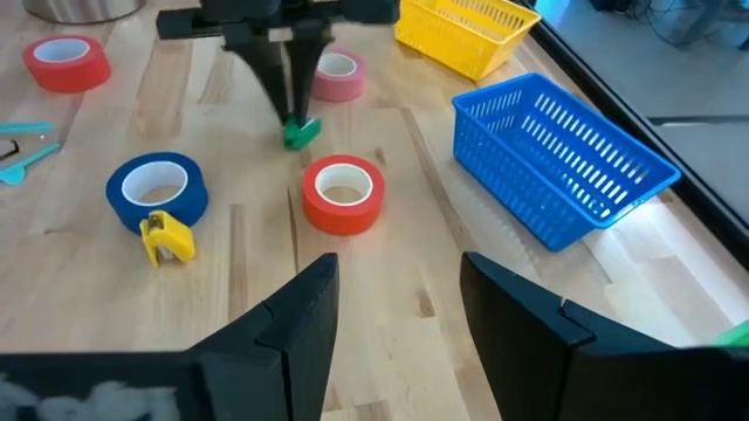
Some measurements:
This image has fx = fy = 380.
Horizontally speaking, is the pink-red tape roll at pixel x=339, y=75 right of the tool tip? No
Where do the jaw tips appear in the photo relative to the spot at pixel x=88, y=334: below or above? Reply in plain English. The jaw tips appear above the spot at pixel x=88, y=334 in the photo.
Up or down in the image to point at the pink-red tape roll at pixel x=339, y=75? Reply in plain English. In my own camera frame, to point at the pink-red tape roll at pixel x=339, y=75 I have to go up.
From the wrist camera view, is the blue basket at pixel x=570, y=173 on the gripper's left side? No
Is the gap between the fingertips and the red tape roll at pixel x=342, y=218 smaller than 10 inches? Yes
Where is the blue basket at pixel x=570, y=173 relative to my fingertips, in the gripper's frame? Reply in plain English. The fingertips will meet the blue basket at pixel x=570, y=173 after a gripper-frame move of 6.9 inches to the right, 1.5 inches down and 9.7 inches forward.
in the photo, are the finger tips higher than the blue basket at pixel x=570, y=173 No.
